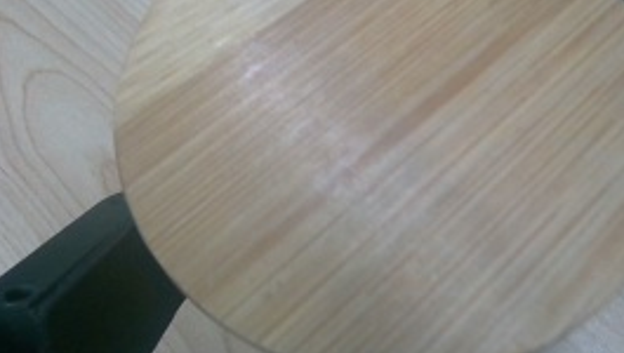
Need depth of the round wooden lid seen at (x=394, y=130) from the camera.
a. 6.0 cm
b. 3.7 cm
a

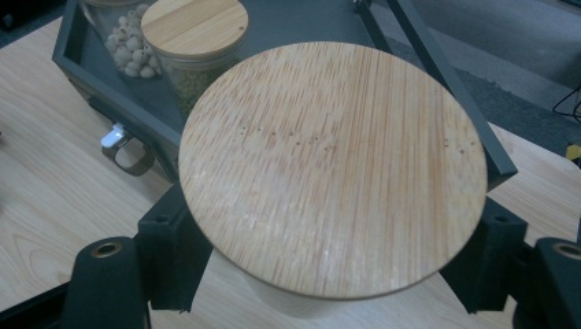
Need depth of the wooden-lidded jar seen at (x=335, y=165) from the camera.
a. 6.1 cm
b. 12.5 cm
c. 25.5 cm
a

